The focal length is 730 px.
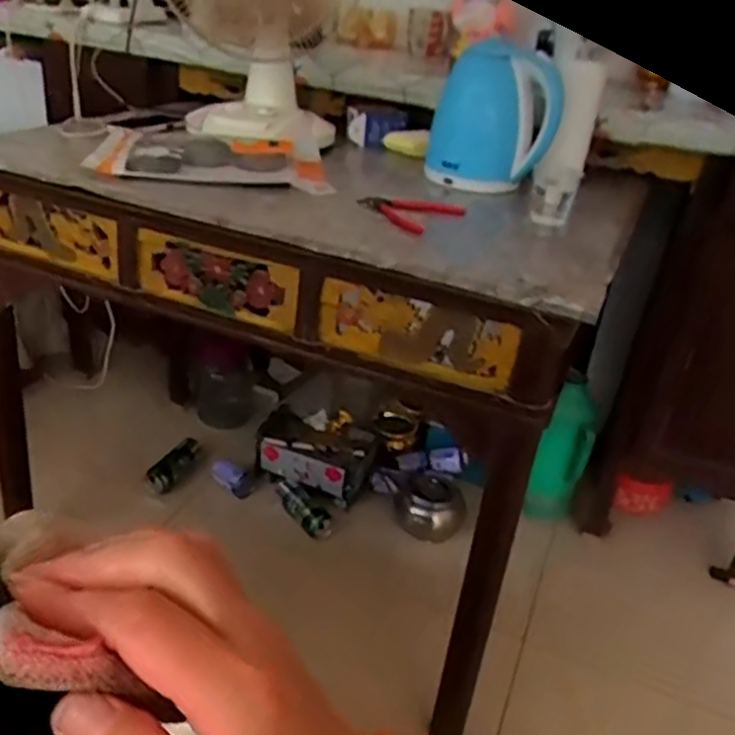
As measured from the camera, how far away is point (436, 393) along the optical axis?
958 millimetres

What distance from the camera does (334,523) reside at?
1.694m

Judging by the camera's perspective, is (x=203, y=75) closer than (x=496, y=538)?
No

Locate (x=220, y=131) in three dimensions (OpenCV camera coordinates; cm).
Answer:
(-23.8, -38.3, 118.0)

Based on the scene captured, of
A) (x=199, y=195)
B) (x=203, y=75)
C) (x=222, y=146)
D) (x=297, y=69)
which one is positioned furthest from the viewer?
(x=203, y=75)

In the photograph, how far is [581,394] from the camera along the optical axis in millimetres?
1742

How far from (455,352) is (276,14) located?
68.0 cm

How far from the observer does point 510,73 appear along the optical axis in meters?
1.079

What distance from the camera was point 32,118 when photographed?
168.9 cm

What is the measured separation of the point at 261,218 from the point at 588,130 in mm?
573

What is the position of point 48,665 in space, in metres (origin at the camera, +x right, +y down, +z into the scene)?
(-0.086, 0.081, 0.197)

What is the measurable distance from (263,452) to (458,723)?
0.785m

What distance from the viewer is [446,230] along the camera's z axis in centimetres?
100.2

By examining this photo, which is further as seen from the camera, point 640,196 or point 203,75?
point 203,75

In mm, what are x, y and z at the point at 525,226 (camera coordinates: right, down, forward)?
(258, -230, 1189)

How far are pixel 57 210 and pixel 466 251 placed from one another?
1.961 feet

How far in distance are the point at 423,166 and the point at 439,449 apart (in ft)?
2.841

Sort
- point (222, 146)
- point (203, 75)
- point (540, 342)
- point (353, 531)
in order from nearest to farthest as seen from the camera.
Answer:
point (540, 342)
point (222, 146)
point (203, 75)
point (353, 531)

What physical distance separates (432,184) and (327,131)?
8.98 inches

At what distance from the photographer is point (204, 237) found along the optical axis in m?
0.985

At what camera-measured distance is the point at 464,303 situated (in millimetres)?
879

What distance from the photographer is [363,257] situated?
2.843ft

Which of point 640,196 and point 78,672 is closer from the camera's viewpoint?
point 78,672
